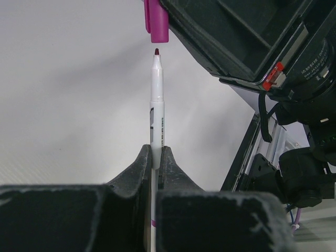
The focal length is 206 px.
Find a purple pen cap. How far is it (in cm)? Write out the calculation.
Location: (156, 24)
Edge pixels: (145, 22), (168, 20)
Size in the image = sqrt((168 - 145)^2 + (22 - 20)^2) = 23 px
Physical size ≈ 1.4 cm
Distance = focal length * physical size / size in the image = 206 * 1.4 / 23 = 12.5 cm
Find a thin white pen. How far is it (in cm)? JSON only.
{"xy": [156, 105], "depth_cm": 13.4}
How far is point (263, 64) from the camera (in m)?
0.135
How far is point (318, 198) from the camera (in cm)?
30.9
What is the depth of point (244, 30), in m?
0.131
